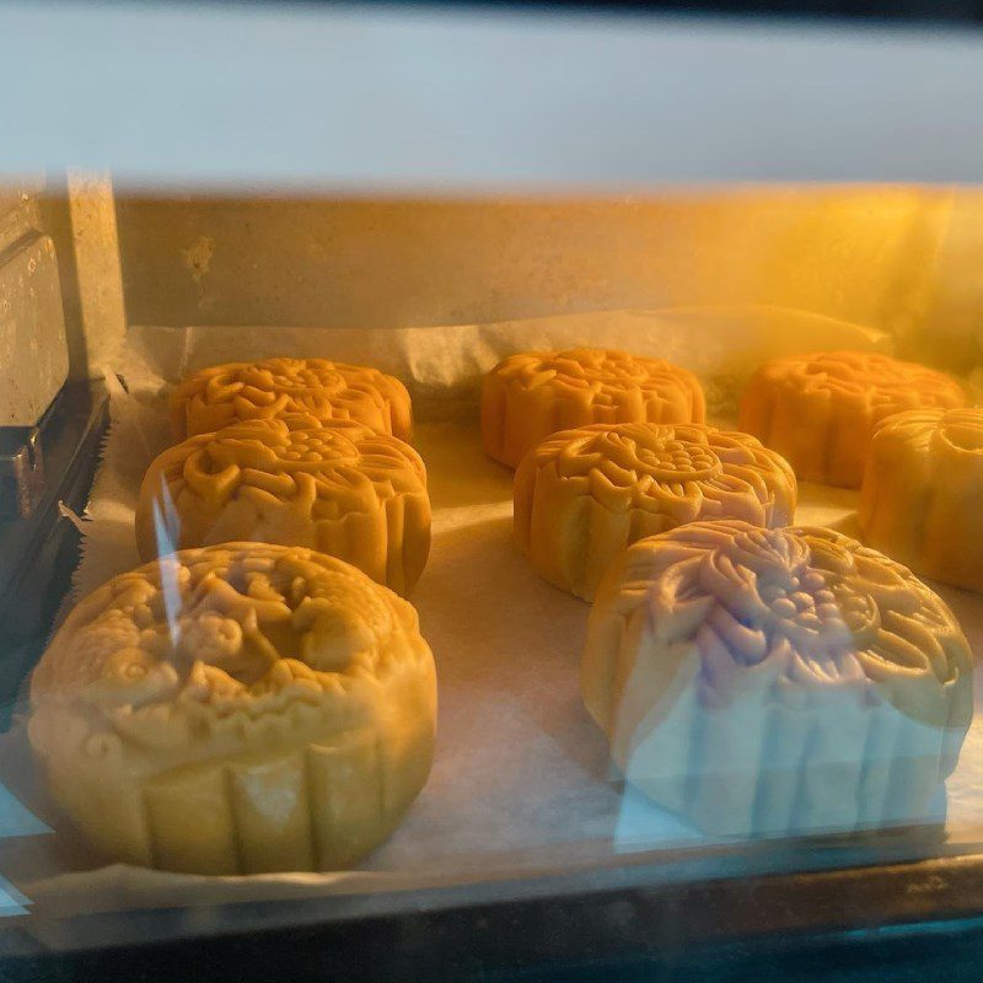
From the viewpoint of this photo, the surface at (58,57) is one hundred ninety-six millimetres away.
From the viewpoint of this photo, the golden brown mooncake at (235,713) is two hundred seventy-one millimetres away.
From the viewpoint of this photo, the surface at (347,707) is two hundred seventy-eight millimetres away.
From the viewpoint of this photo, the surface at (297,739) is two hundred seventy-five millimetres away.
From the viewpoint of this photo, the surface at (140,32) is one hundred ninety-six millimetres away.
